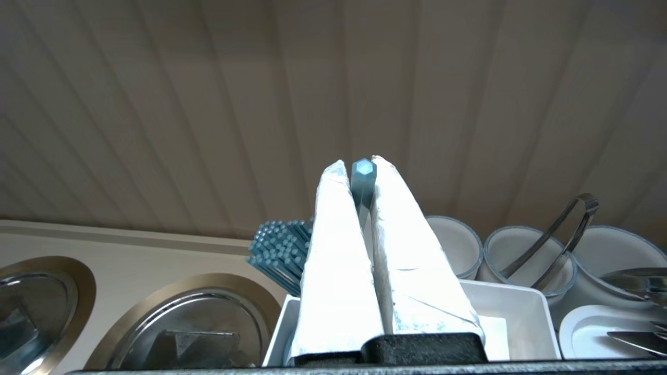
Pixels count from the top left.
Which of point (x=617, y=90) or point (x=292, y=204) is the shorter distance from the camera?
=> Point (x=617, y=90)
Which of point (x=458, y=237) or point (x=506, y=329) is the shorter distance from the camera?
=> Point (x=506, y=329)
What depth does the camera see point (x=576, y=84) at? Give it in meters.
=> 0.331 metres
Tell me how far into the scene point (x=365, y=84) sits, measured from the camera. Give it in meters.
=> 0.371 metres
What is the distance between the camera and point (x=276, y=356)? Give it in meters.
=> 0.342 metres
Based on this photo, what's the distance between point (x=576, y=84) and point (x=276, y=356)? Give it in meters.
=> 0.408 metres
